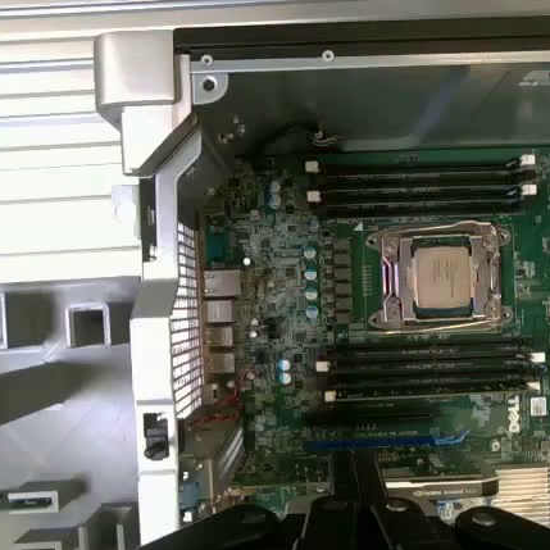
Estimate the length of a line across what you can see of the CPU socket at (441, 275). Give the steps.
True size ≈ 8.2 cm
Opposite edges: (382, 278), (500, 274)
Size in the image = √((500 - 382)² + (278 - 274)²) = 118 px
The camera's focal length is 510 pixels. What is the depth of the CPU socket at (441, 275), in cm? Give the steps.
Distance from the camera = focal length · true size / size in the image = 510 · 8.2 / 118 = 35.4 cm
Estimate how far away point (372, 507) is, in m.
0.110
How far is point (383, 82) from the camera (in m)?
0.230
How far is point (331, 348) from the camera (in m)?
0.350
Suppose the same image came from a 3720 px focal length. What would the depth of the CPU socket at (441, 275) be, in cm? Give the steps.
Distance from the camera = focal length · true size / size in the image = 3720 · 8.2 / 118 = 258.5 cm
